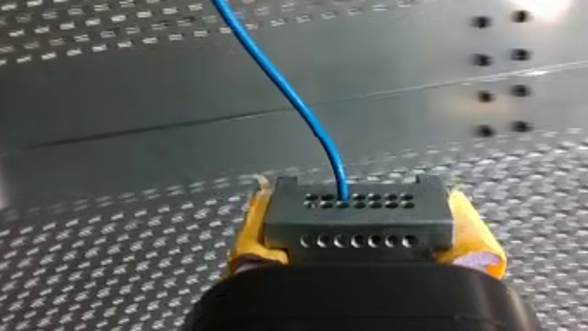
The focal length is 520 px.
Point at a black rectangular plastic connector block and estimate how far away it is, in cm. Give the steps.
Position in the image: (391, 226)
Edges: (265, 220), (451, 218)
Size in pixels = √((451 − 265)² + (220 − 218)²) = 186 px
Real size ≈ 3.9 cm
Distance = focal length × real size / size in pixels = 520 × 3.9 / 186 = 10.9 cm
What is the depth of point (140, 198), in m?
0.442
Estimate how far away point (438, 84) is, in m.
0.424
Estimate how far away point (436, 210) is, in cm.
11.2
